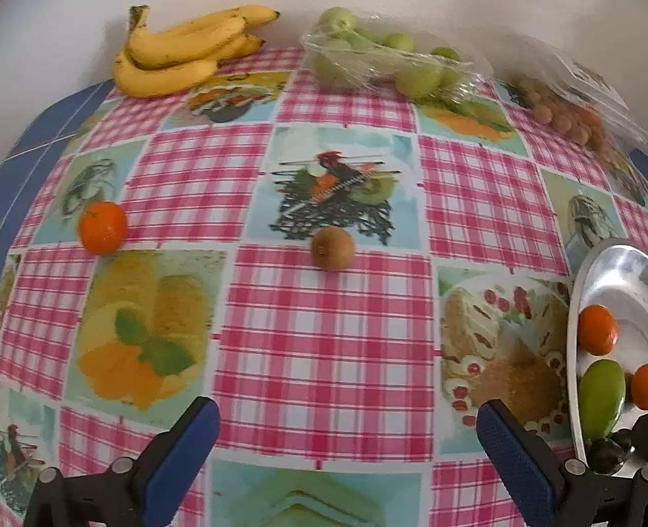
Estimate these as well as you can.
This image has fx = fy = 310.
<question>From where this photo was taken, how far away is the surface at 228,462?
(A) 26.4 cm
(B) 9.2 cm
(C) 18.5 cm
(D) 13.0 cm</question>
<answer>(D)</answer>
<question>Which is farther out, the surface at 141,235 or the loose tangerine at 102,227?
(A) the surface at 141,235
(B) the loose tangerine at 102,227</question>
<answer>(A)</answer>
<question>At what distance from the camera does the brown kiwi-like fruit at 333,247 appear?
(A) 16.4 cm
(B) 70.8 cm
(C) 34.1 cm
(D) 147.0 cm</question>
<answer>(A)</answer>
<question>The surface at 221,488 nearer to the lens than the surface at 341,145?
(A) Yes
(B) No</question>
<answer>(A)</answer>
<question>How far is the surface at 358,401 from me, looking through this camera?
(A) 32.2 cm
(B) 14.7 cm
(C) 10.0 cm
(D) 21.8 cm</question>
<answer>(B)</answer>
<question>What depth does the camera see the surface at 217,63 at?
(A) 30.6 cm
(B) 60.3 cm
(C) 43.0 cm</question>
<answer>(A)</answer>
